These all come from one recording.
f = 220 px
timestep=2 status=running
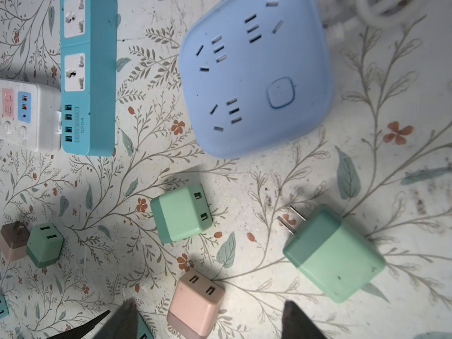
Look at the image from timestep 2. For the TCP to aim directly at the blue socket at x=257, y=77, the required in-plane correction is 3.3 cm to the right and 8.5 cm up.
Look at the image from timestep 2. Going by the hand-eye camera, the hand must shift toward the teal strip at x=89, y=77 up.
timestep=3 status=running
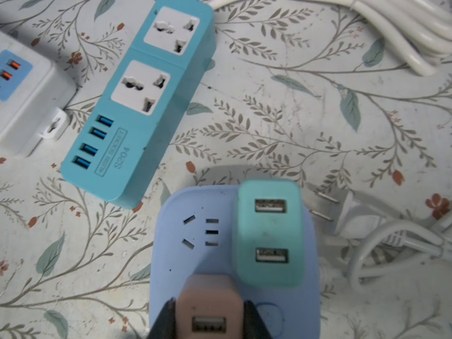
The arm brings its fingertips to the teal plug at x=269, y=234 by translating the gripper 2.4 cm to the right, 3.4 cm up and 0.6 cm forward.
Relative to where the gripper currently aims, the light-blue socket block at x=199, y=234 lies 0.5 cm to the left and 0.5 cm up.
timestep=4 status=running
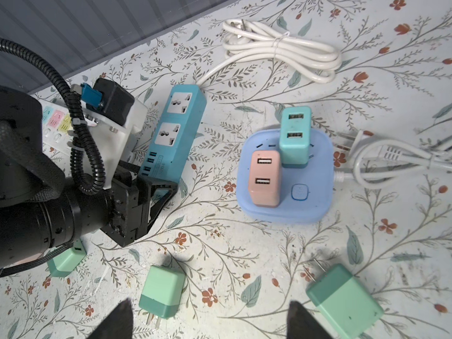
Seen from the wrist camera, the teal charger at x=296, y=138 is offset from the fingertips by 7.9 cm to the right.
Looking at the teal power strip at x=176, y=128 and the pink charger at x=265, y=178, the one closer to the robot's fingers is the pink charger.
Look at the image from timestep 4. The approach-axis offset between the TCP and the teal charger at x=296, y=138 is 12.8 cm.
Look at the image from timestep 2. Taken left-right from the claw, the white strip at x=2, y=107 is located 28.4 cm to the left.
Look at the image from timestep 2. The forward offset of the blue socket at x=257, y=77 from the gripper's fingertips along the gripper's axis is 9.5 cm.
